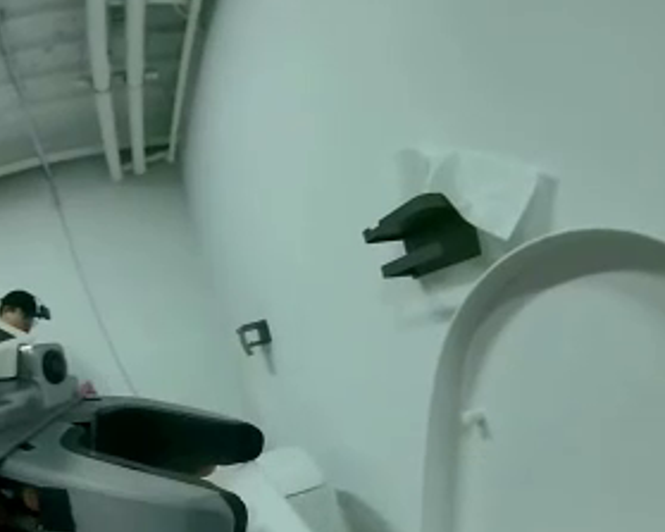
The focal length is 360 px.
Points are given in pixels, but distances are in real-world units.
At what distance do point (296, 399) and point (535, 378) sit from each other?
4.002 feet

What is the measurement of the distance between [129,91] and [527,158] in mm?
2174

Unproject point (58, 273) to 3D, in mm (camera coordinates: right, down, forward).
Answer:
(-1944, -66, 2273)

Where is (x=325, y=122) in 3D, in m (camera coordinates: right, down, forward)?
(-0.018, -0.360, 0.927)

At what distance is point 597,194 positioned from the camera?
1.280ft

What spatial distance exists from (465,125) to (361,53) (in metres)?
0.34

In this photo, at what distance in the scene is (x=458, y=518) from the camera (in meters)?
0.36

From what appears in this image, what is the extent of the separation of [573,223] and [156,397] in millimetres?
2568

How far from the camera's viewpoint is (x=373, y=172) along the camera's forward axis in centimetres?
78.7

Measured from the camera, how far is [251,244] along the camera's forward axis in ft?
5.22

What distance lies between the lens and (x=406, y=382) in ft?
2.49

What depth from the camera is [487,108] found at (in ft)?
1.70

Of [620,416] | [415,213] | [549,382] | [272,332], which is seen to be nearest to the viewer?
[620,416]

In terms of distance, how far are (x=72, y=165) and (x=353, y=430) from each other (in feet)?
9.53

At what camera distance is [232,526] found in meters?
0.10

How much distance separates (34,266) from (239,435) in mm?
2912

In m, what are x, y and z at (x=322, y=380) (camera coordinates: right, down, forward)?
(-0.032, 0.374, 1.145)

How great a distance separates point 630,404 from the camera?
0.22m

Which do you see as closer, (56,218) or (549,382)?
(549,382)

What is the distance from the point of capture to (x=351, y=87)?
31.89 inches

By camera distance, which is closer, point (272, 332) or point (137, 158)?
point (272, 332)

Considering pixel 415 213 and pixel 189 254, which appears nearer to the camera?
pixel 415 213

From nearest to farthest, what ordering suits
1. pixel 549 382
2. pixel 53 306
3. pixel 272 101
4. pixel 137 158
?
pixel 549 382 < pixel 272 101 < pixel 53 306 < pixel 137 158
